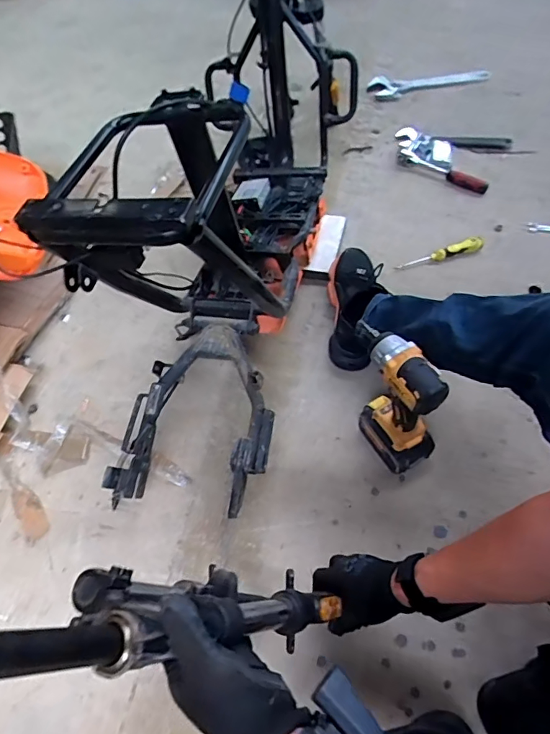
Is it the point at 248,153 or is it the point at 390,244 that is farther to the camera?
the point at 248,153

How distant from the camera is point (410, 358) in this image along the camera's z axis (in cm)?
63.4

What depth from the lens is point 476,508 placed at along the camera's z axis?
771 millimetres

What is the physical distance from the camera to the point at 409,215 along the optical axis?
1.166 metres

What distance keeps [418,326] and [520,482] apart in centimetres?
32.7

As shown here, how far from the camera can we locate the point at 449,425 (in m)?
0.845

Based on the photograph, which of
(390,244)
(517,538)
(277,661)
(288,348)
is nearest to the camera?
(517,538)

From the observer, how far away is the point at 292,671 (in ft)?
2.179

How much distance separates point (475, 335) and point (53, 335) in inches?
34.78

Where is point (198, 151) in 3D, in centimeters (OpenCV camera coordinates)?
(-11.6, -32.8, 71.1)

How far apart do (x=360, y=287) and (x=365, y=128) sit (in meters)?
0.741

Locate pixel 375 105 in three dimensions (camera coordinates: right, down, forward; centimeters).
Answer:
(30.9, -80.4, 143.4)

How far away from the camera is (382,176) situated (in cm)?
127.0

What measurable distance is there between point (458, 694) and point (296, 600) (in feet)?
1.116

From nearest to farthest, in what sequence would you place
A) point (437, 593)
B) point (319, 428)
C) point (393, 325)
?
point (437, 593), point (393, 325), point (319, 428)

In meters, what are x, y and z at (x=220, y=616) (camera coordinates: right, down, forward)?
(-0.044, 0.201, 0.376)

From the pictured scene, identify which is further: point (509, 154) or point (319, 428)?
point (509, 154)

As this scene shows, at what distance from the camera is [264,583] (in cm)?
73.8

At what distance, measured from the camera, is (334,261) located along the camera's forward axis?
1.049 metres

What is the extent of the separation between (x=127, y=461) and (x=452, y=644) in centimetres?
61.6

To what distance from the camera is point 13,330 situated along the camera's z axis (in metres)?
1.007

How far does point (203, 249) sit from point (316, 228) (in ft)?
2.079

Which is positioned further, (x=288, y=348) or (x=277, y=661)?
(x=288, y=348)
